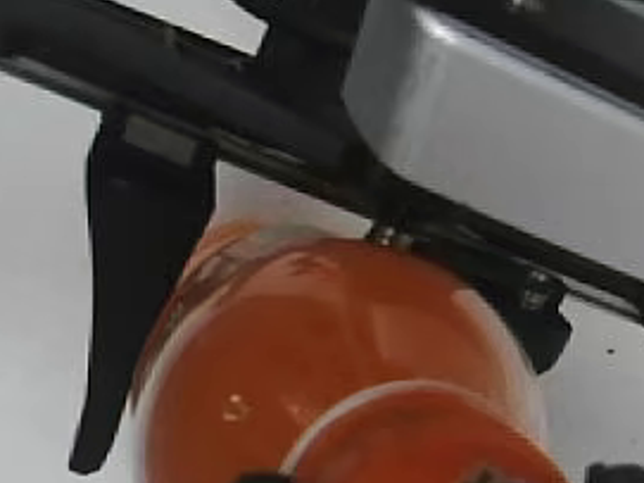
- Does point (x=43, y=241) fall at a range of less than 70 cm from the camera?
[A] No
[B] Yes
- B
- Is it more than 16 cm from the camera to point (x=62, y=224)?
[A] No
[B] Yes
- B
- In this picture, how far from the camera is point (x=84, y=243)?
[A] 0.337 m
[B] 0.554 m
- A
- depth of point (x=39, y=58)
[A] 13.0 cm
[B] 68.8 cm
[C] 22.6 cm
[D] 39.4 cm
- C
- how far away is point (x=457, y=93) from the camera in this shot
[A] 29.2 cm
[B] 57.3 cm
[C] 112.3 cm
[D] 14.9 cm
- D
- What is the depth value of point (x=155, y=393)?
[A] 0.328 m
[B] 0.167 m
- B
